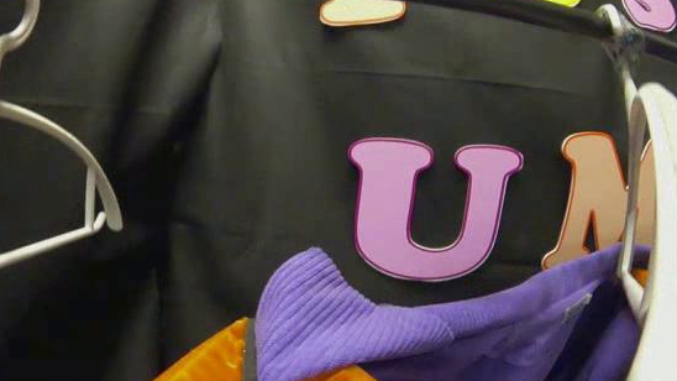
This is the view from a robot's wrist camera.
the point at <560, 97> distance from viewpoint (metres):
0.638
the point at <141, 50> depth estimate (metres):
0.493
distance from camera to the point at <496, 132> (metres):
0.661
